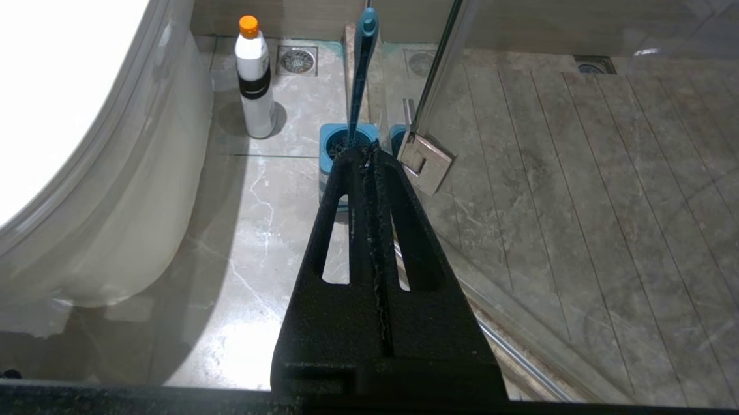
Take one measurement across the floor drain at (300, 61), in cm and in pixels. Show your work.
True size: about 7.6 cm
Endpoints: (280, 61), (313, 61)
Size in pixels = 313 - 280 = 33 px
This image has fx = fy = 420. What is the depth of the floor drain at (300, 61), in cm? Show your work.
Depth = focal length * true size / size in pixels = 420 * 7.6 / 33 = 96.7 cm
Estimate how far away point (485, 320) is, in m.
0.640
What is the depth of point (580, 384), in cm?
59.3
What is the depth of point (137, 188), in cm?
54.7
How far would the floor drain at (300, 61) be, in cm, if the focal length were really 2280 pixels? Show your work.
Depth = focal length * true size / size in pixels = 2280 * 7.6 / 33 = 525.1 cm
